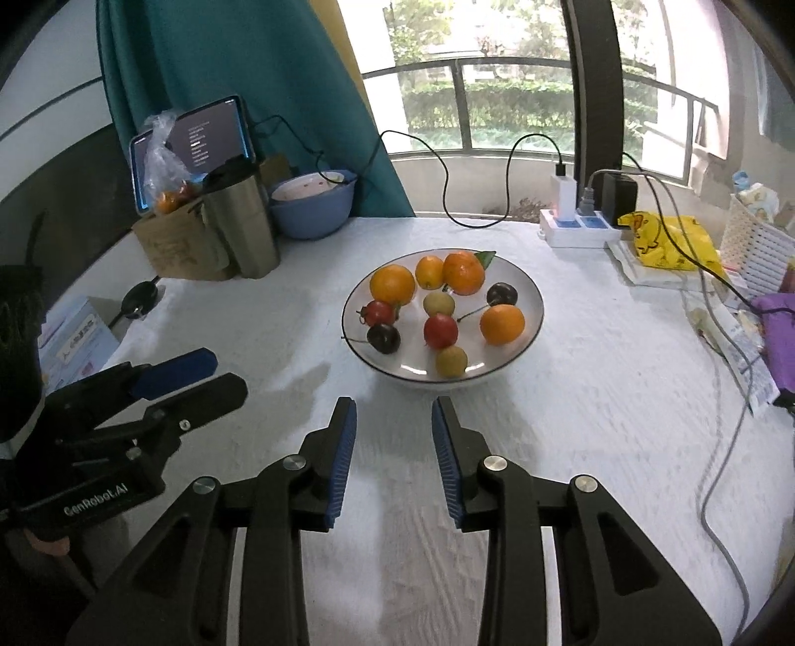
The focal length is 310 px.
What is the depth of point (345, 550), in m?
0.151
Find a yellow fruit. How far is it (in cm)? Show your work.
Position in the image: (393, 285)
Edge pixels: (371, 277), (414, 291)
Size in the image = sqrt((414 - 371)**2 + (291 - 277)**2) = 45 px
Physical size ~ 4.3 cm
Distance from the camera = focal length * physical size / size in the image = 310 * 4.3 / 45 = 29.6 cm
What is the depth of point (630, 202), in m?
0.283
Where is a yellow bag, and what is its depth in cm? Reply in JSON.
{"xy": [652, 254], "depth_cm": 23.8}
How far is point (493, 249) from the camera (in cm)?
36.9
